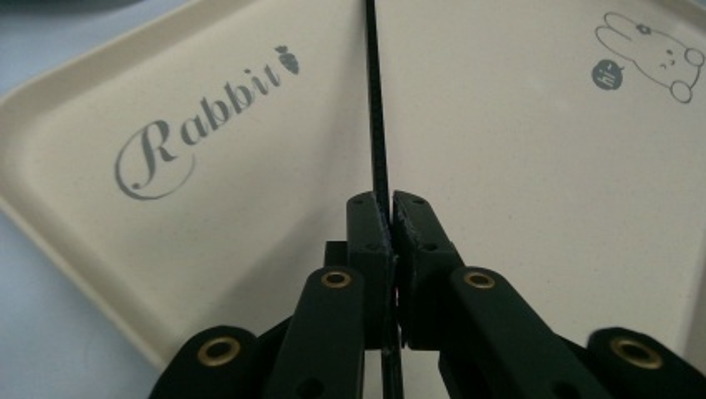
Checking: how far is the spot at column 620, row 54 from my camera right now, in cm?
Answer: Approx. 23.5 centimetres
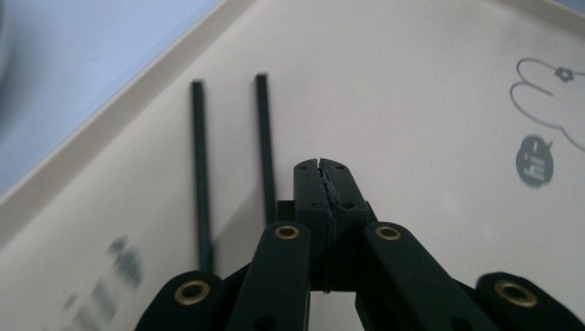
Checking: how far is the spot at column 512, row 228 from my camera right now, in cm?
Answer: Approx. 13.6 centimetres
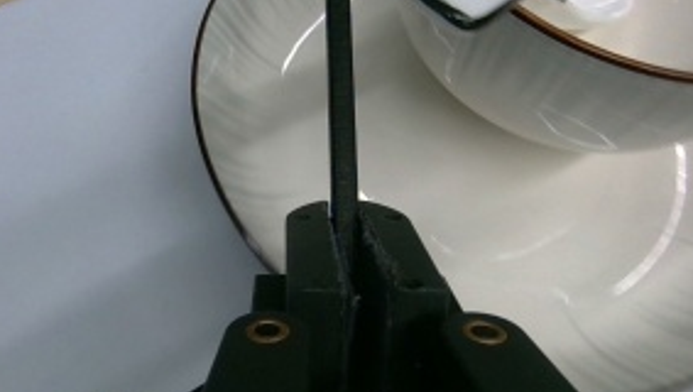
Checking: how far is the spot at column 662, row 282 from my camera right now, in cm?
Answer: Approx. 16.0 centimetres
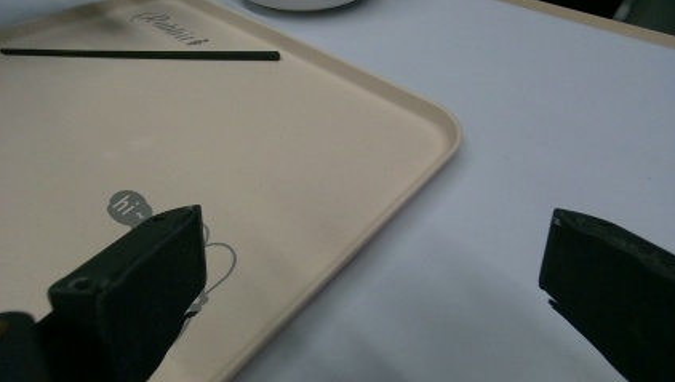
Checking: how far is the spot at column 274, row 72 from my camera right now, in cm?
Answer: Approx. 27.8 centimetres
